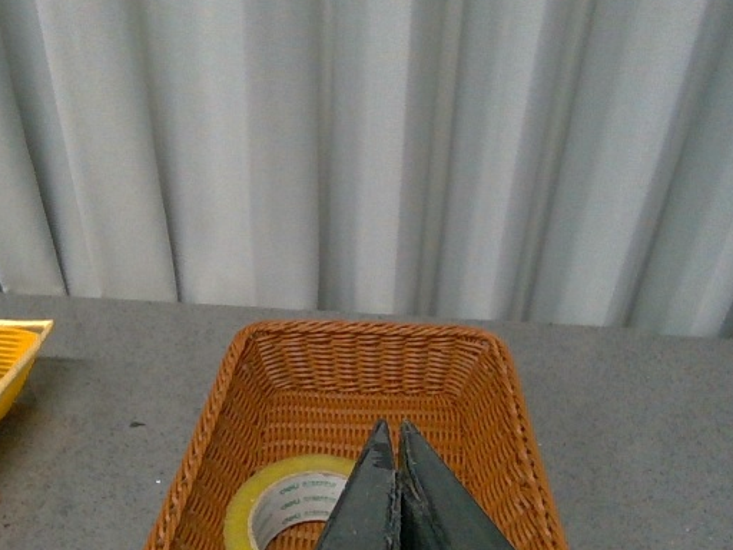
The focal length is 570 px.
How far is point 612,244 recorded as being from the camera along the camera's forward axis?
2.084ft

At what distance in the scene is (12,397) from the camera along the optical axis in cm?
48.0

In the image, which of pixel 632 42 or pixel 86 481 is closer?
pixel 86 481

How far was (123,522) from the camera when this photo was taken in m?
0.401

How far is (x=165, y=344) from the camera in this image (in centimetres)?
60.3

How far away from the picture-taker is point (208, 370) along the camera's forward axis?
567mm

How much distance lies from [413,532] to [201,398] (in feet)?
1.572

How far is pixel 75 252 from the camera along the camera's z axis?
2.181 ft

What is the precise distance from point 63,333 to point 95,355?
6.7cm

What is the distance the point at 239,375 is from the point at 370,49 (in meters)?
0.327

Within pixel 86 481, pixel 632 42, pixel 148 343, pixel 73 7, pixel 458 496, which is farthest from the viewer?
pixel 148 343

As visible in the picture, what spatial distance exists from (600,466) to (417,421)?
0.154 metres

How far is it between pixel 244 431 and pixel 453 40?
41.7 cm

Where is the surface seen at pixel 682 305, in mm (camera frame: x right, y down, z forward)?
(362, 36, 673)

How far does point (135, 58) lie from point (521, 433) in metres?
0.488

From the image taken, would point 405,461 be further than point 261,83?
No

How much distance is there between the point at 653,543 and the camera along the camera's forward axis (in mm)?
409

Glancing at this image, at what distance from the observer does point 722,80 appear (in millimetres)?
583

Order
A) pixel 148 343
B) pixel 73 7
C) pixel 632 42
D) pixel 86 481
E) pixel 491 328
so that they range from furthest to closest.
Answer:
pixel 491 328 → pixel 148 343 → pixel 632 42 → pixel 73 7 → pixel 86 481

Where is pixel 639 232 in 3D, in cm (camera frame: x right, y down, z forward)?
(29.1, -4.4, 62.9)

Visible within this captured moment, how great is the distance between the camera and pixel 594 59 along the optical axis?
582mm

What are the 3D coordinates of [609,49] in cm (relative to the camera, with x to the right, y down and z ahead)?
(23.2, -21.6, 57.1)

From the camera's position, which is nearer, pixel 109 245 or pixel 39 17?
pixel 39 17
